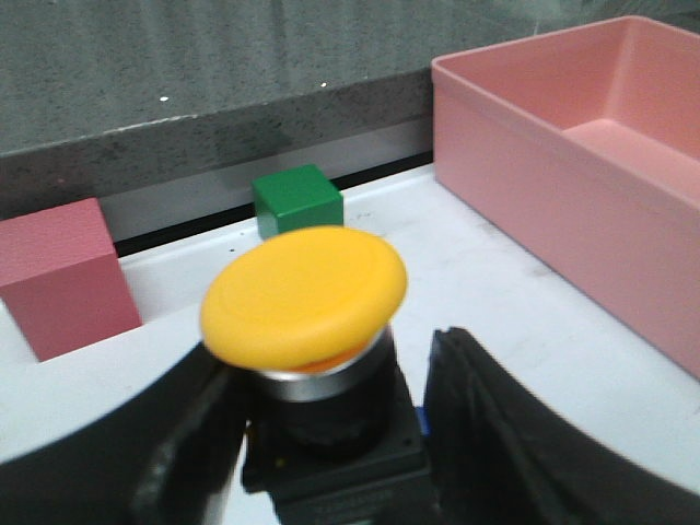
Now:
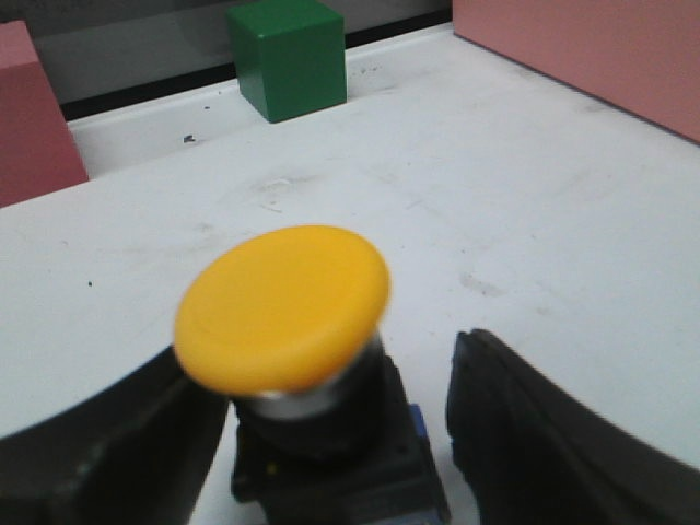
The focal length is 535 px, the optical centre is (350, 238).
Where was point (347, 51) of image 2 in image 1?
[346, 192]
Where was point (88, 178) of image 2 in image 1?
[140, 323]
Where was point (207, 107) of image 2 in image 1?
[232, 250]
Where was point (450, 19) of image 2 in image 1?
[432, 161]
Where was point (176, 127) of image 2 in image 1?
[208, 270]
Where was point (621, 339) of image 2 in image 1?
hidden
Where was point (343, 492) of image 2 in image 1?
moved
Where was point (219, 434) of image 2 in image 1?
on the gripper
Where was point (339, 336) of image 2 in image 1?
moved
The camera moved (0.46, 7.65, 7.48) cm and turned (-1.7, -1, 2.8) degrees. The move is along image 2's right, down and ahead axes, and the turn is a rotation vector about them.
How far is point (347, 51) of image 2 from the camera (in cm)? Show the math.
Match in image 1: (346, 192)
Lens distortion: small
Corrected for the turn = (346, 192) rotated by (1.7, 1, -2.8) degrees = (353, 176)
Parallax in y = 176 - 51 = 125 px
Pixels from centre = 176 - 238 = -62 px
Depth = (focal length * move down - pixels from centre * move ahead) / parallax = (535 * 7.65 - (-62) * 7.48) / 125 = (4092.75 - (-463.76)) / 125 = 4556.51 / 125 = 36.5 cm
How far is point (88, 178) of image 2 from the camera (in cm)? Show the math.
Match in image 1: (140, 323)
Lens distortion: small
Corrected for the turn = (140, 323) rotated by (1.7, 1, -2.8) degrees = (156, 316)
Parallax in y = 316 - 178 = 138 px
Pixels from centre = 316 - 238 = 78 px
Depth = (focal length * move down - pixels from centre * move ahead) / parallax = (535 * 7.65 - 78 * 7.48) / 138 = (4092.75 - 583.44) / 138 = 3509.31 / 138 = 25.4 cm
